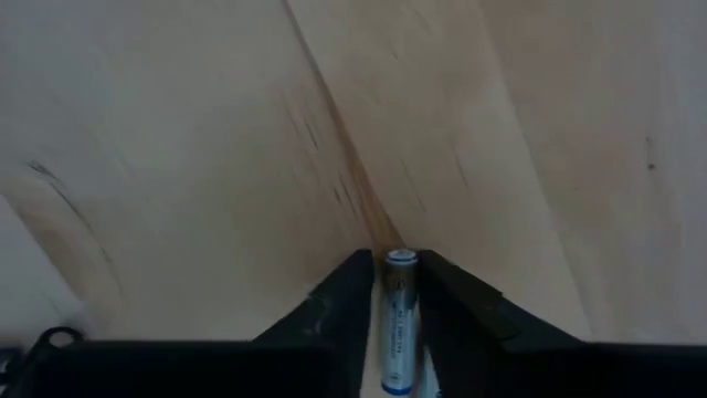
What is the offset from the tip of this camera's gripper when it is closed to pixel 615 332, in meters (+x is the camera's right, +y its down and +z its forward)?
(0.070, 0.022, 0.001)

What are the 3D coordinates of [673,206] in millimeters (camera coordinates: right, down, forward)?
(92, 1, 102)

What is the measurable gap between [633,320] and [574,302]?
21mm

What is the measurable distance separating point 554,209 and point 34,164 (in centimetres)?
13.5

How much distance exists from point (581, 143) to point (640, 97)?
19mm

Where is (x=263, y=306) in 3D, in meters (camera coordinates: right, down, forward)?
(-0.026, 0.029, 0.099)

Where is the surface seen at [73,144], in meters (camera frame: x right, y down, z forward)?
(-0.069, -0.014, 0.087)

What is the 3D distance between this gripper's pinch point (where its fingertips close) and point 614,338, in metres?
0.074

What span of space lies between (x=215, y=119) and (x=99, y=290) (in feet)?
0.183

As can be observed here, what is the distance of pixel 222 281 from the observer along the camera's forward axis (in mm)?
97

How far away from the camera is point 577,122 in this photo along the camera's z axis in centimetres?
9.5

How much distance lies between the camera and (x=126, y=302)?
9.6 cm

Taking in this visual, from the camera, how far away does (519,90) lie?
9.2 centimetres

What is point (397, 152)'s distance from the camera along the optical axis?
9.3cm

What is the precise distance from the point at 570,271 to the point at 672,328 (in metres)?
0.042

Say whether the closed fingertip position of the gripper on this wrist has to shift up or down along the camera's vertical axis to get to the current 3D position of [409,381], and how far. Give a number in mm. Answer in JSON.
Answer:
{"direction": "down", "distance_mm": 32}

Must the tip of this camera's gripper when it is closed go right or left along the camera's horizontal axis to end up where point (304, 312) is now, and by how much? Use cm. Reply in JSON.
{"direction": "left", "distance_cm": 2.0}

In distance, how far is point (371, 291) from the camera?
0.306 ft

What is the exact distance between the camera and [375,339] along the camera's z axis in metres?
0.105

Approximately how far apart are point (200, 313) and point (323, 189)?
1.91 inches

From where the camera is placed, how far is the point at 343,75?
88 millimetres

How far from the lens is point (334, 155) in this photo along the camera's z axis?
0.302ft
